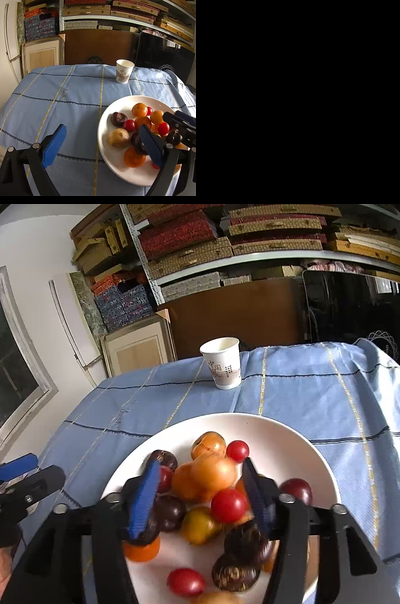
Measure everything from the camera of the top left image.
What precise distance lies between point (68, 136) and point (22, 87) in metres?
0.323

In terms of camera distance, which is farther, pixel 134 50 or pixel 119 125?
pixel 134 50

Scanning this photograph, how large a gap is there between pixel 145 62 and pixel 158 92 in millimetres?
861

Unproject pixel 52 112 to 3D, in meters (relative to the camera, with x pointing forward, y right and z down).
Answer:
(0.276, -0.136, 0.044)

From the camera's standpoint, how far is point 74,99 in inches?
12.74

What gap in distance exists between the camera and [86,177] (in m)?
0.157

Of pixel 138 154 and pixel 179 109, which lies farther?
pixel 179 109

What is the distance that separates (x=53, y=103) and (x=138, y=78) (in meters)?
0.370

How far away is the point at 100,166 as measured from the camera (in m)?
0.176

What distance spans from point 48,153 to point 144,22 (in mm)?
1353

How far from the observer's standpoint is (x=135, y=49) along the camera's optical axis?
1.050m

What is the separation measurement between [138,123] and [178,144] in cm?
12.0

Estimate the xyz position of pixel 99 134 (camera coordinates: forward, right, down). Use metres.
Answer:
(0.198, 0.003, 0.076)

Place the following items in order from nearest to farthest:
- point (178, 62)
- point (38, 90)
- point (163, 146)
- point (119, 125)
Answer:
1. point (163, 146)
2. point (119, 125)
3. point (38, 90)
4. point (178, 62)

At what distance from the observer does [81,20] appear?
2.995 feet

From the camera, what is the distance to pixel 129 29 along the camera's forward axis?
95.4cm

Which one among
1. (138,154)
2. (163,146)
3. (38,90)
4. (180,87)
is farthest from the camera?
(180,87)

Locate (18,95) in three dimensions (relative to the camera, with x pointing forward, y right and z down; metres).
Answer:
(0.309, -0.320, -0.011)

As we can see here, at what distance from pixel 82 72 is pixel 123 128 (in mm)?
331

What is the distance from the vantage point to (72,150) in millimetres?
201

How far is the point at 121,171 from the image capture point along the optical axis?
0.486ft

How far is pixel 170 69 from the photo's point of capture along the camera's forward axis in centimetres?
106.2

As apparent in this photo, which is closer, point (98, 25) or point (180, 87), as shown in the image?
point (180, 87)
